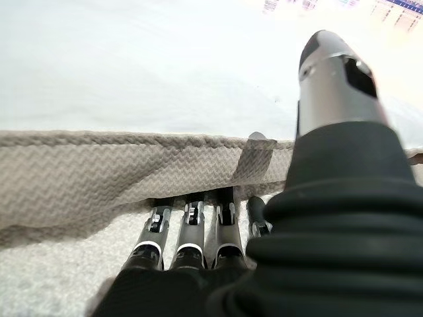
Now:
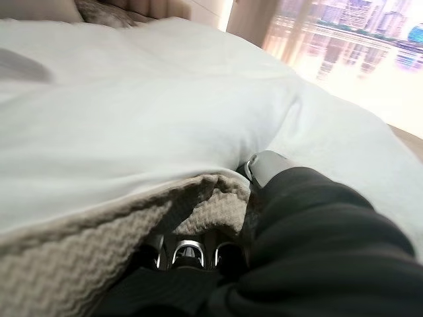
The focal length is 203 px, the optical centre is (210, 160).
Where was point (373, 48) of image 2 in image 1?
out of view
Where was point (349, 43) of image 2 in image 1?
out of view
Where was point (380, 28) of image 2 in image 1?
out of view
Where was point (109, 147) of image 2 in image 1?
out of view
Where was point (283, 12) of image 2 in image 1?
out of view
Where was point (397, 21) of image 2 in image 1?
out of view
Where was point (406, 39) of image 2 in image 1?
out of view
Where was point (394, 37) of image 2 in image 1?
out of view
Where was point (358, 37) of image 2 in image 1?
out of view
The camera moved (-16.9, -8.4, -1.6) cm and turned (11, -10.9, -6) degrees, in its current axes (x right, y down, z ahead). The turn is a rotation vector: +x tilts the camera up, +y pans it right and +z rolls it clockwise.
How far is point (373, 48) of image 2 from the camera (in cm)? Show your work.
Same point in image 1: out of view, so can't triangulate
Depth ≈ 204.5 cm
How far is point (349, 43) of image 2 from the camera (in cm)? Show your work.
Same point in image 1: out of view, so can't triangulate
Depth ≈ 211.5 cm
